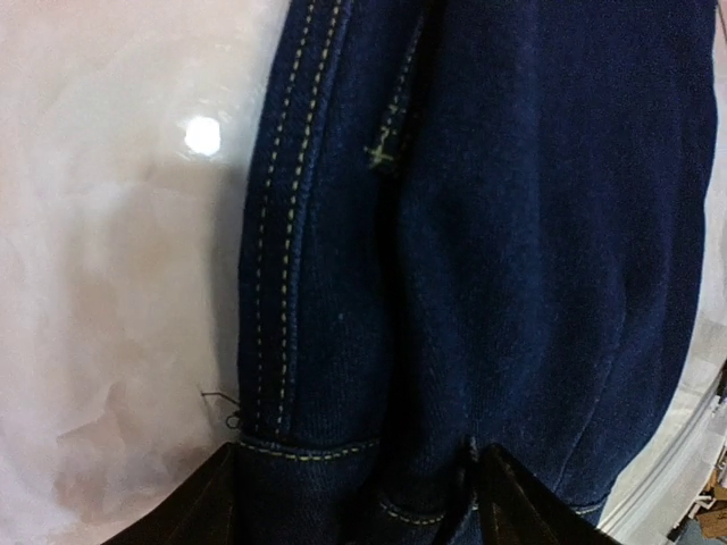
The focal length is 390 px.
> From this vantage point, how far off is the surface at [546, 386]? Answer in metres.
About 0.125 m
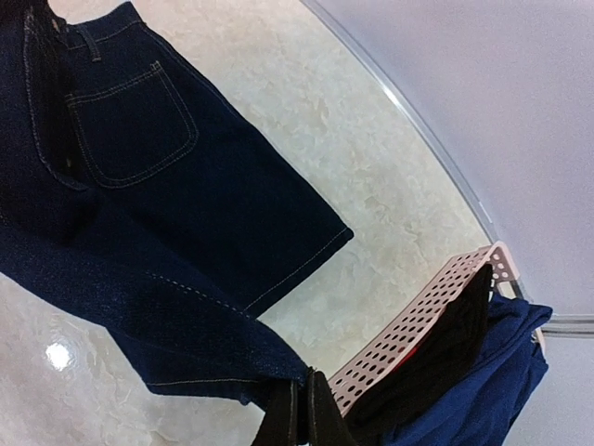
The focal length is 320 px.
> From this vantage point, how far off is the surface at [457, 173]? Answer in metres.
About 0.443 m
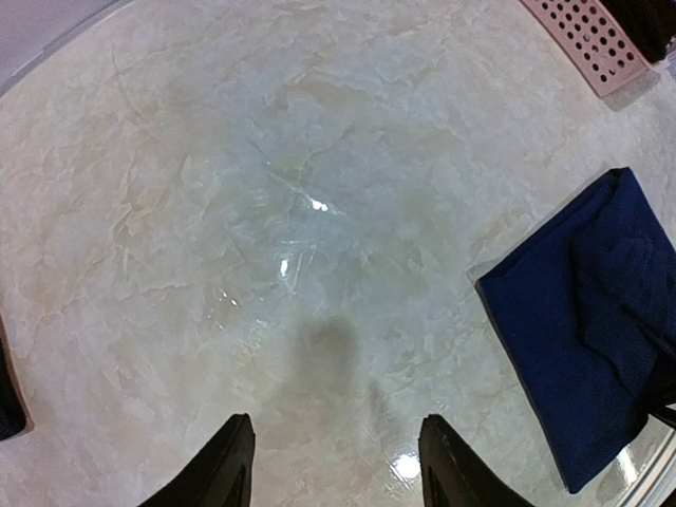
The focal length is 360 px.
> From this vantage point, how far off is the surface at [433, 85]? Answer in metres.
About 0.275 m
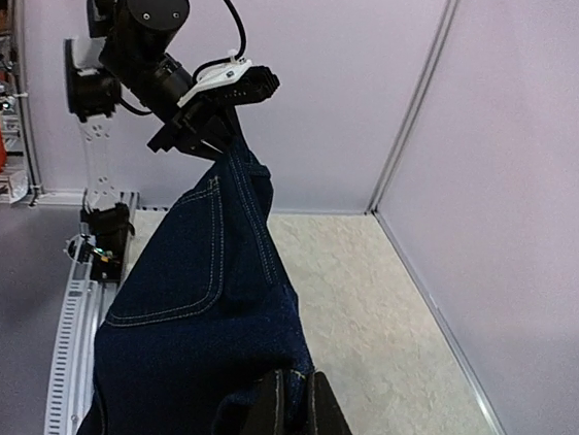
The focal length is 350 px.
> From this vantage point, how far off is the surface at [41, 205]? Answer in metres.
About 0.777 m
